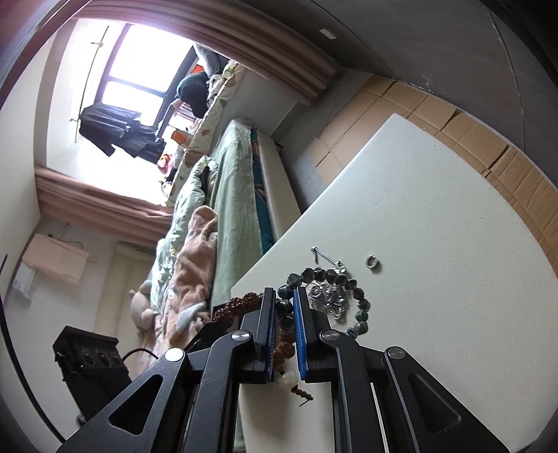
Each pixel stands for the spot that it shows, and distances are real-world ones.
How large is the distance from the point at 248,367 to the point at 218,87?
1.835 metres

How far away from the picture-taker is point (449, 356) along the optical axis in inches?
4.08

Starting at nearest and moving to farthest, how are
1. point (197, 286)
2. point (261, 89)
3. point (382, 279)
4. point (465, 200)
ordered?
point (465, 200), point (382, 279), point (197, 286), point (261, 89)

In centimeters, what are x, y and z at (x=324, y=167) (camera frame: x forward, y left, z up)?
(106.7, -22.2, 37.8)

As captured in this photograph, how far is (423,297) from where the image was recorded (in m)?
0.141

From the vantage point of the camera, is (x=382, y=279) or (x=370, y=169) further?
(x=370, y=169)

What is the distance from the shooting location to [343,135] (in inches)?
39.75

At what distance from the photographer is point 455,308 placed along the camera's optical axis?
0.114m

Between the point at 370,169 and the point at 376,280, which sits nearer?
the point at 376,280

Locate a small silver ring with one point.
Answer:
(372, 261)

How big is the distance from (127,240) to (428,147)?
2.669m

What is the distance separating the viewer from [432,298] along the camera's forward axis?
134 millimetres

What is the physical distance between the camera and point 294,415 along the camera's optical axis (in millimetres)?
197

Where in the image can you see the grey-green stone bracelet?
[331, 277]

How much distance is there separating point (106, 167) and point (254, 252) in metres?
2.408

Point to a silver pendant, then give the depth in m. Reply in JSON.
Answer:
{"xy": [328, 296], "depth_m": 0.221}

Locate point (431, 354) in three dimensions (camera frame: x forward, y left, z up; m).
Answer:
(0.117, -0.114, -0.087)

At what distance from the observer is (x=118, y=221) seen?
1.783 meters

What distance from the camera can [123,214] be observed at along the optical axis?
1.743 m

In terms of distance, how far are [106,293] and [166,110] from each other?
88.70 inches
